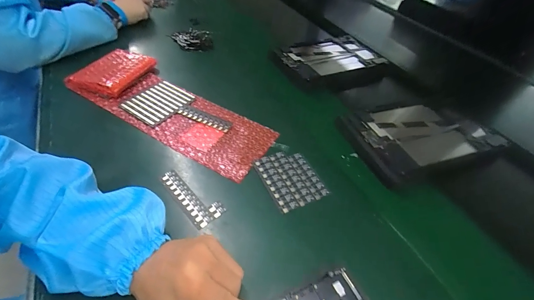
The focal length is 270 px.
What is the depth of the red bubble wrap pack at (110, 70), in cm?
52.7
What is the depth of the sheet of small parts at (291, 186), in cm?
38.3
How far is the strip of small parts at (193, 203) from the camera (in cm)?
35.3
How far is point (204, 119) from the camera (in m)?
0.460
